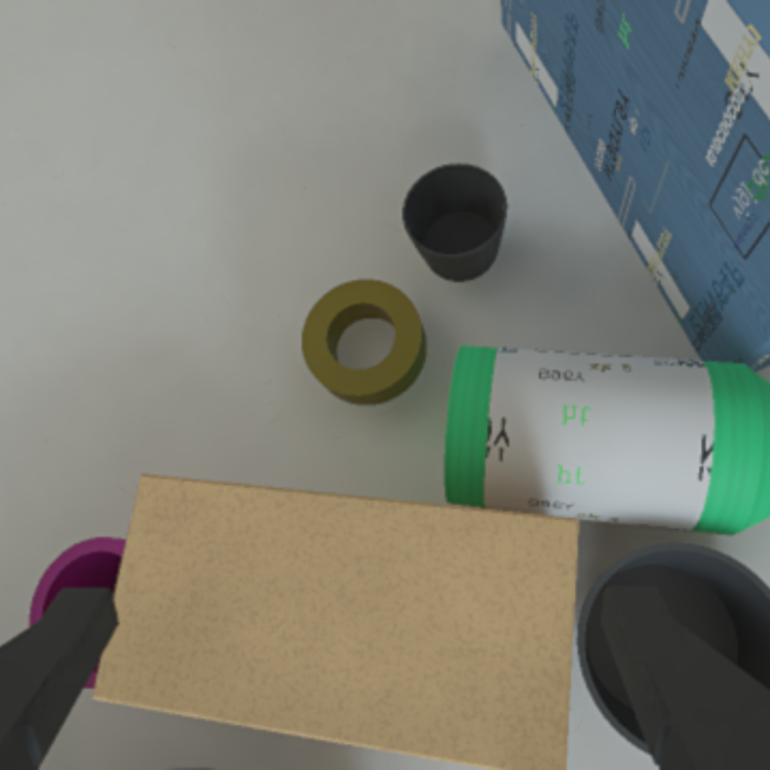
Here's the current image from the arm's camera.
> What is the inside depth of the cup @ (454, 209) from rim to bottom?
Approx. 3.2 centimeters
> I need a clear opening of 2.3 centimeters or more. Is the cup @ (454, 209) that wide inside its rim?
Yes
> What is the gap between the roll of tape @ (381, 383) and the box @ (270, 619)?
Approx. 5.5 centimeters
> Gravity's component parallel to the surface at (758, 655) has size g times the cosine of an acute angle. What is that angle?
Approx. 6 degrees
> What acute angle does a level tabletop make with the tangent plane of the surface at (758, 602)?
Approx. 84 degrees
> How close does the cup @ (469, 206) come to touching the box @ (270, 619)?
Approx. 11.5 centimeters
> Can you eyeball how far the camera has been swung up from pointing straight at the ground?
Approx. 19 degrees
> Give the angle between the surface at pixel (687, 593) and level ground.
Approx. 0 degrees
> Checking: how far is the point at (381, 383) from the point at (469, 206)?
Approx. 10.0 centimeters
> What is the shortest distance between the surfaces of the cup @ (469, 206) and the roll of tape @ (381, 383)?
Approx. 1.8 centimeters
